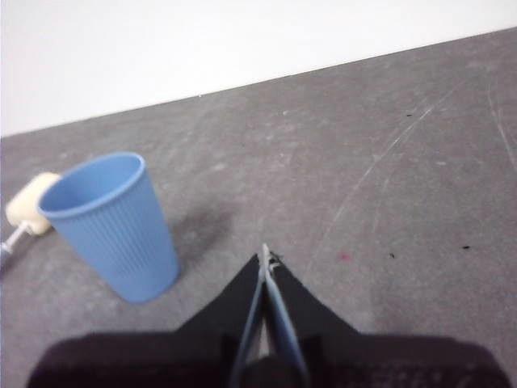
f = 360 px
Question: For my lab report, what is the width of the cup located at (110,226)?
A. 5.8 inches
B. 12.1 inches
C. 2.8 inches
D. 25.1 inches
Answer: C

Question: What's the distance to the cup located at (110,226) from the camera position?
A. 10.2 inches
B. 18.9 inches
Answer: A

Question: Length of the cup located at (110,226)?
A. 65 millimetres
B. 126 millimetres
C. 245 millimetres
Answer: B

